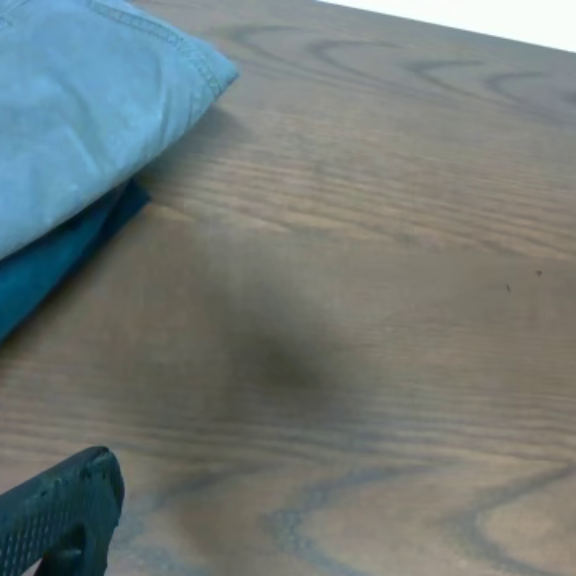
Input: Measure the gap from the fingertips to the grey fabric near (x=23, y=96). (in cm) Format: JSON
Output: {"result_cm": 30.5}
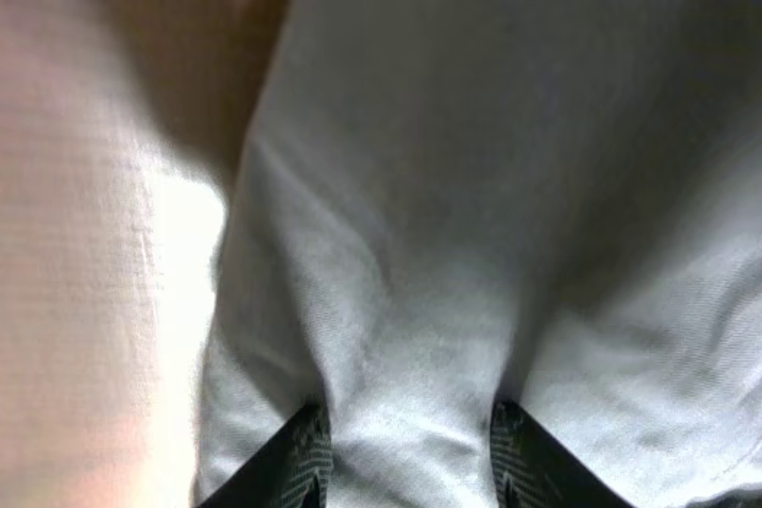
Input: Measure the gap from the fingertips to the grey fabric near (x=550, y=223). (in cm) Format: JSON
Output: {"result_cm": 5.2}
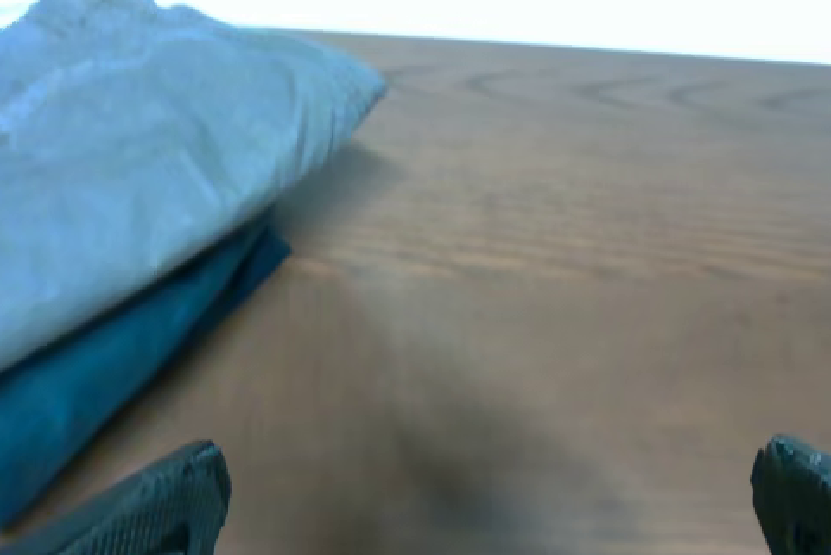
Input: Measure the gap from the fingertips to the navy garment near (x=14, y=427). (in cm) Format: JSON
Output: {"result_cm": 19.8}
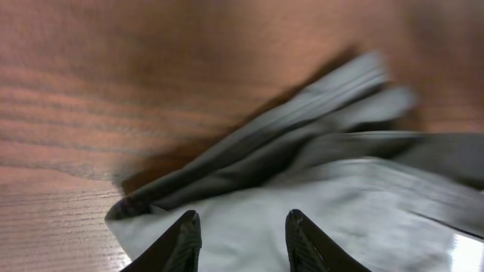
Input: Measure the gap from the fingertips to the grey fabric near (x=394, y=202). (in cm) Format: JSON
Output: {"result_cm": 20.6}
